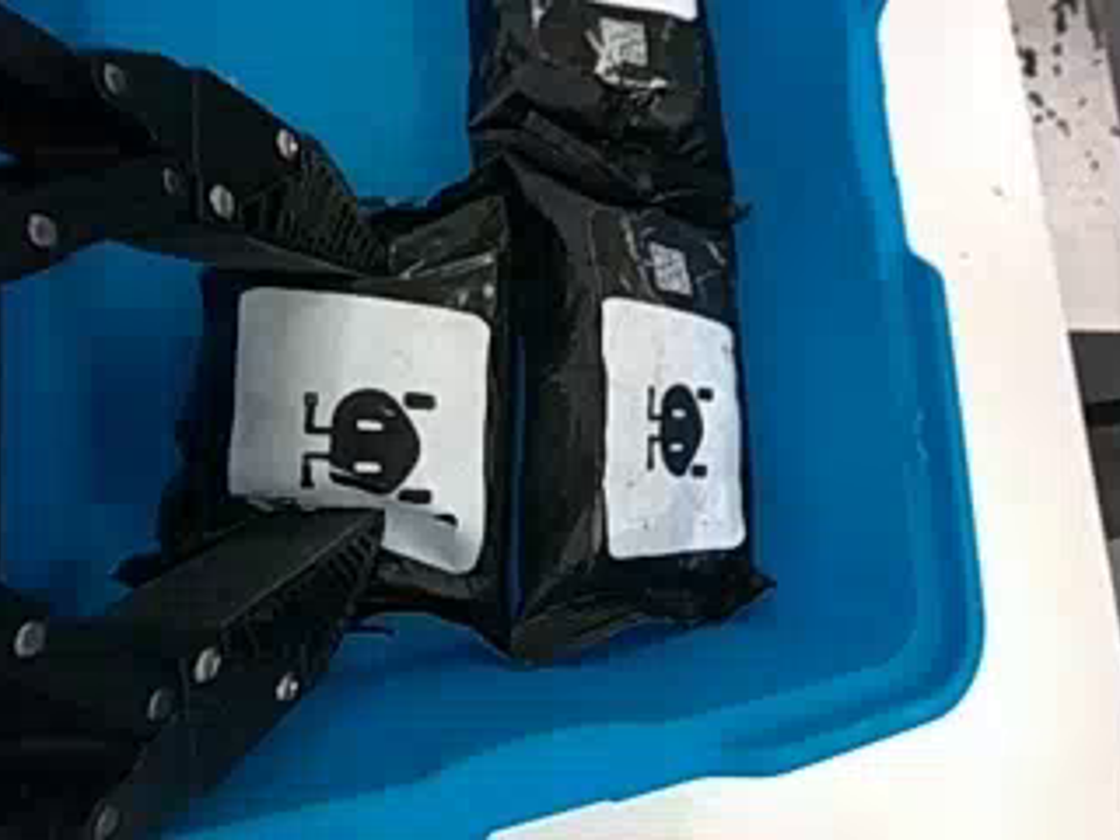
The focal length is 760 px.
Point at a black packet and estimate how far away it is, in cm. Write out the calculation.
Position in the image: (635, 481)
Opposite edges: (642, 619), (648, 206)
Size in pixels = sqrt((648 - 642)^2 + (619 - 206)^2) = 413 px
Physical size: about 11.4 cm
Depth = focal length * physical size / size in pixels = 760 * 11.4 / 413 = 21.0 cm
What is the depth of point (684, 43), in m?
0.237
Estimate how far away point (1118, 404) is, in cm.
132.5
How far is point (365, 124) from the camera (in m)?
0.213
